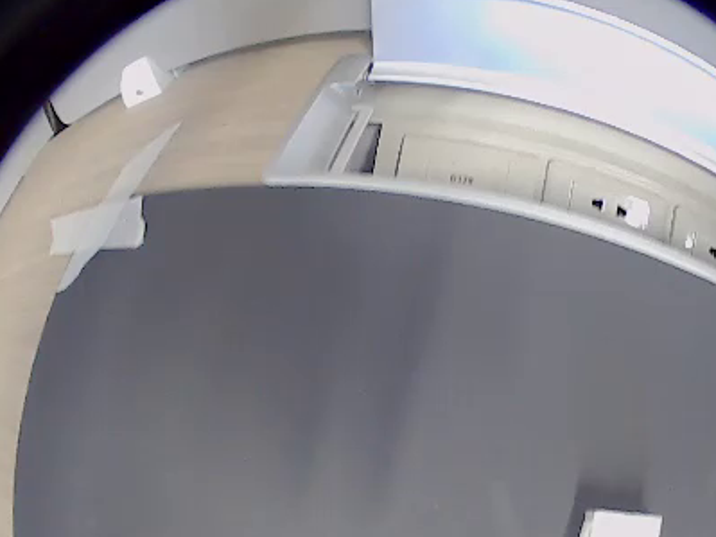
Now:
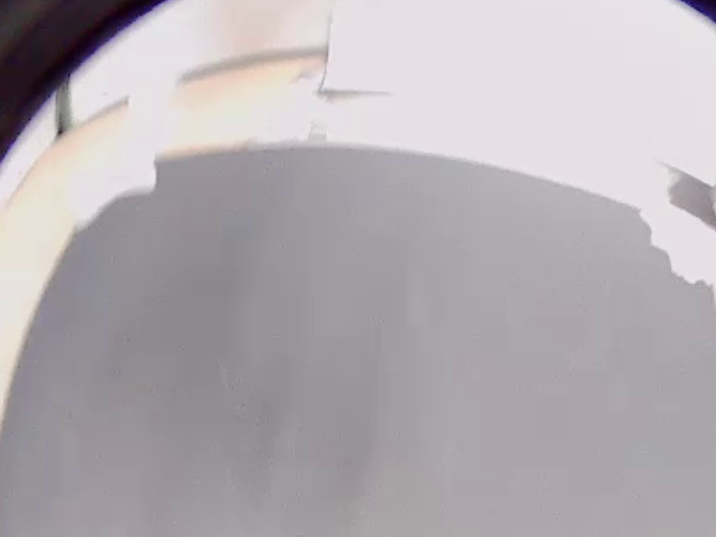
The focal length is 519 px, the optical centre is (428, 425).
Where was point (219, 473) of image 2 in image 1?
out of view
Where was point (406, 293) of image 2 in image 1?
[490, 473]
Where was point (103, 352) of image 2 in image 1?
[99, 494]
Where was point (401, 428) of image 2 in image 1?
out of view
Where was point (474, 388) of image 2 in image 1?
out of view
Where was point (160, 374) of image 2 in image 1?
out of view
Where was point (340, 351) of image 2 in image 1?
out of view
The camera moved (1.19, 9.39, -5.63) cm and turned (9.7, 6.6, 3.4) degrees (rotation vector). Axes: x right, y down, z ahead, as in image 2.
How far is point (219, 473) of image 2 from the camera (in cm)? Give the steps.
In image 1: out of view, so can't triangulate
Estimated depth ≈ 17.6 cm
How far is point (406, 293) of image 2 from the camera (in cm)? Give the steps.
In image 1: (490, 473)
Lens distortion: small
Without the rotation = (490, 473) rotated by (-9.7, -6.6, -3.4) degrees = (436, 561)
Disparity in y = 561 - 293 = 268 px
Pixels from centre = 561 - 425 = 136 px
Depth = (focal length · move down - pixels from centre · move ahead) / disparity = (519 · 9.39 - 136 · (-5.63)) / 268 = (4873.41 - (-765.68)) / 268 = 5639.09 / 268 = 21.0 cm
